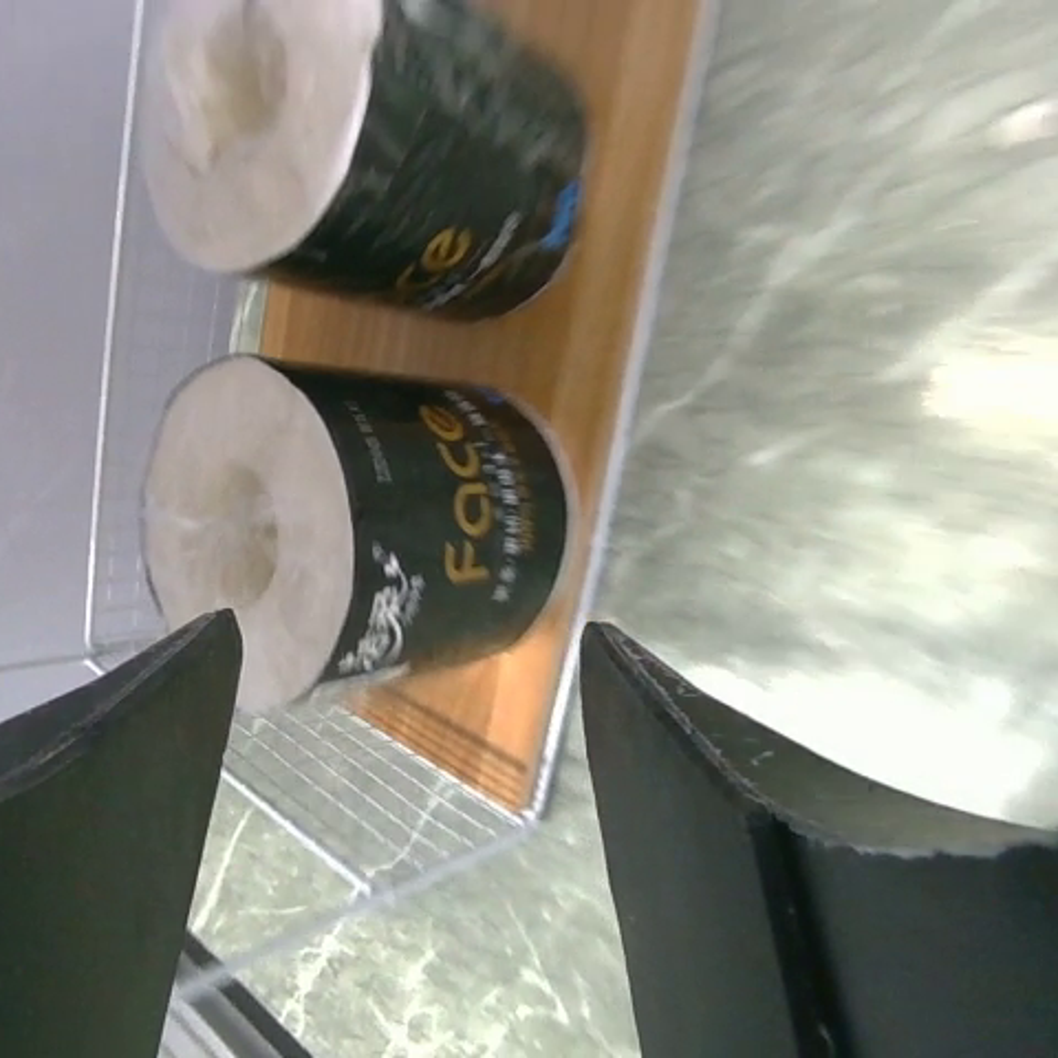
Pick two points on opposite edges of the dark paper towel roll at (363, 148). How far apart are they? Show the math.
True size ~ 13.3 cm
Opposite edges: (143, 124), (579, 173)
Size in pixels = sqrt((579 - 143)**2 + (173 - 124)**2) = 439 px
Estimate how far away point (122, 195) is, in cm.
36.5
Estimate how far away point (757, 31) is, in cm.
25.4
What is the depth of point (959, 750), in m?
0.229
